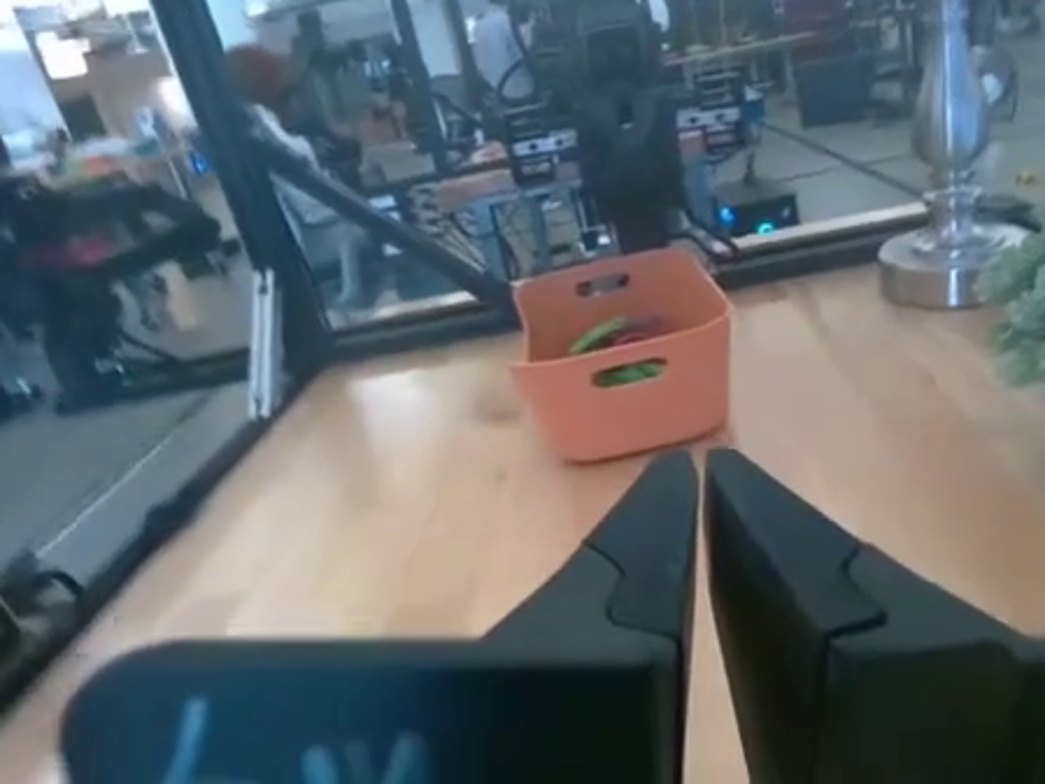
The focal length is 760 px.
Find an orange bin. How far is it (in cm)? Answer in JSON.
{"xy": [606, 422], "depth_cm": 46.8}
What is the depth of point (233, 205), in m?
0.708
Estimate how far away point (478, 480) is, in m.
0.496
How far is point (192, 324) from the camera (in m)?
0.889
